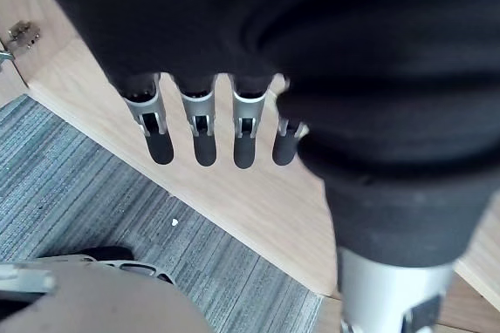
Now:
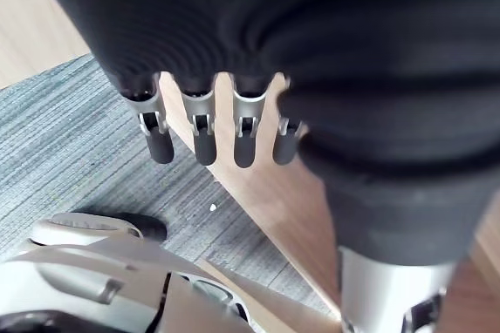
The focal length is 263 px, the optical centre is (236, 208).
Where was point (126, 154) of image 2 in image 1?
[73, 190]
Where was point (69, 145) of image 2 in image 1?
[12, 194]
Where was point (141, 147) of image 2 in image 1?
[88, 180]
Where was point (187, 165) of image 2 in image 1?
[139, 187]
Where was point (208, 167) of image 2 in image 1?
[160, 185]
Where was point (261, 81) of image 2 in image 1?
on the gripper
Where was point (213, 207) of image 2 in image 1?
[174, 221]
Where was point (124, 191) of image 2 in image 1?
[80, 227]
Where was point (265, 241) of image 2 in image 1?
[233, 242]
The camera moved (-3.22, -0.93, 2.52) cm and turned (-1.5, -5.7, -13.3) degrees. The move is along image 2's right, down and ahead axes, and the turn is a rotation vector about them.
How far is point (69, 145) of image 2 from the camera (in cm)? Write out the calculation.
Match in image 1: (12, 194)
Lens distortion: small
With the camera's turn undone = (12, 194) rotated by (1.5, 5.7, 13.3) degrees = (62, 144)
Parallax in x = 62 - 69 = -7 px, too small to triangulate
Depth ≈ 53.0 cm
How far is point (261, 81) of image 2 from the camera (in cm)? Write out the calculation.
Match in image 1: it moves with the camera, so can't triangulate
Depth ≈ 11.9 cm
